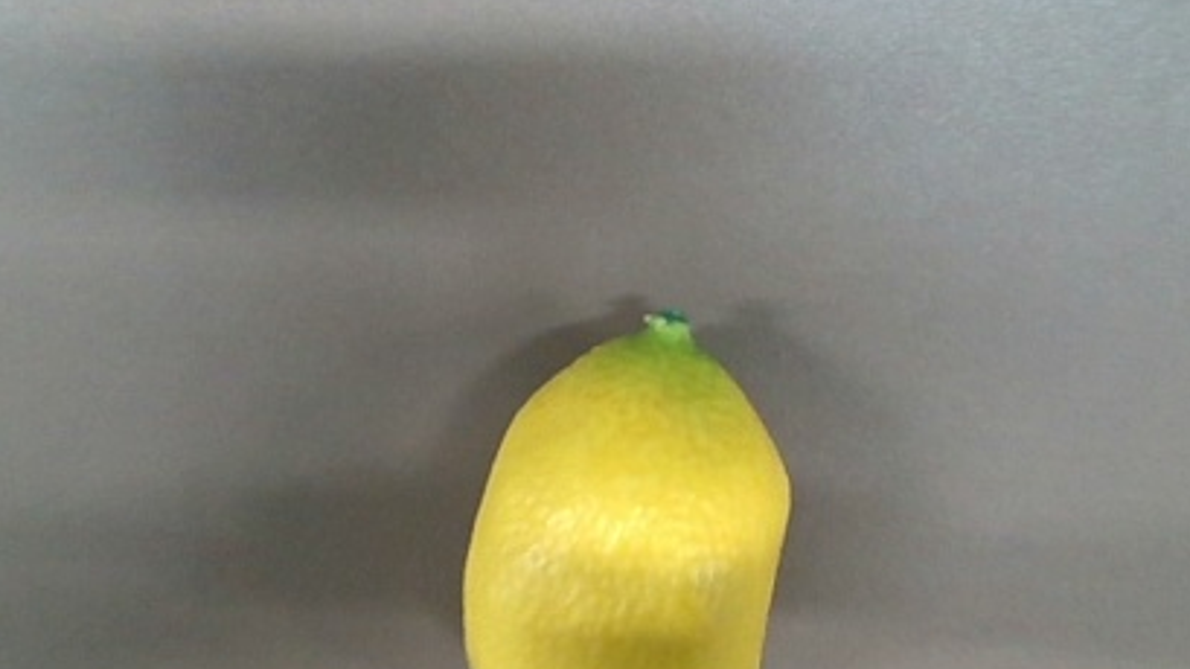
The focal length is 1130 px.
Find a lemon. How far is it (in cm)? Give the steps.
Location: (629, 527)
Edges: (478, 515), (776, 570)
Size in pixels = √((776 − 478)² + (570 − 515)²) = 303 px
Actual size ≈ 5.7 cm
Distance = focal length × actual size ÷ size in pixels = 1130 × 5.7 ÷ 303 = 21.3 cm
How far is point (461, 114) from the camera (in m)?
0.231
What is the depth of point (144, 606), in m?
0.278
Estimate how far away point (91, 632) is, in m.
0.282
